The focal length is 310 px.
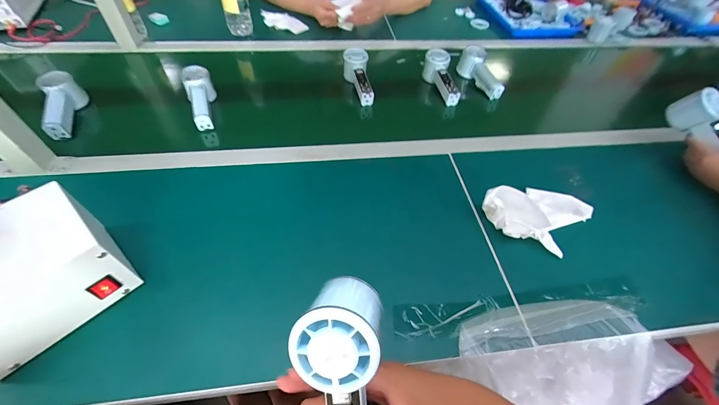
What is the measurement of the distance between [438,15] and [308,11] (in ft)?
1.59

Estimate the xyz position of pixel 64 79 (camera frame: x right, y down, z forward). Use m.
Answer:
(-0.588, -0.246, 0.614)

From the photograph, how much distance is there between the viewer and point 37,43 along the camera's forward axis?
80.8 centimetres

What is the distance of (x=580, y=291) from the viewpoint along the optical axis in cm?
43.0

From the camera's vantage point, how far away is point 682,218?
1.648 ft

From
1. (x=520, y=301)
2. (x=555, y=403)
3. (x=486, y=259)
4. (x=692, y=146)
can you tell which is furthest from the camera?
(x=555, y=403)

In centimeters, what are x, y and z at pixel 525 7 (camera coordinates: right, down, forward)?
(56.2, -65.9, 104.0)

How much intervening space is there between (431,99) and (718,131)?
0.54 metres

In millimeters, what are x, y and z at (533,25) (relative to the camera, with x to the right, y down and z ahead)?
(572, -583, 1013)

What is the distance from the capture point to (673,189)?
527mm

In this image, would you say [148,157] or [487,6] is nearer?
[148,157]

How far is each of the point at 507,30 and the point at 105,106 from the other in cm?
151.2

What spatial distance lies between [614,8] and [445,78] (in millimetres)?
977

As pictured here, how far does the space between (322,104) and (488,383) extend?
102.8 centimetres

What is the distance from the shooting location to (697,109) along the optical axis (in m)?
0.59

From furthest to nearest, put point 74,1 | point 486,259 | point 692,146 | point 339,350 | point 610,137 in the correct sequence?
point 74,1 → point 610,137 → point 692,146 → point 486,259 → point 339,350

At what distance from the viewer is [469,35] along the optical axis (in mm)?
1099

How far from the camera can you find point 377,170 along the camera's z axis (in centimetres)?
55.7

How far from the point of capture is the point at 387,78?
2.867 feet

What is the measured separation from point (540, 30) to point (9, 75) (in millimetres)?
1657

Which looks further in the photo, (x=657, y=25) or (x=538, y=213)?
(x=657, y=25)

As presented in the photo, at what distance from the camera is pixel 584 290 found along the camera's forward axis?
0.43 meters
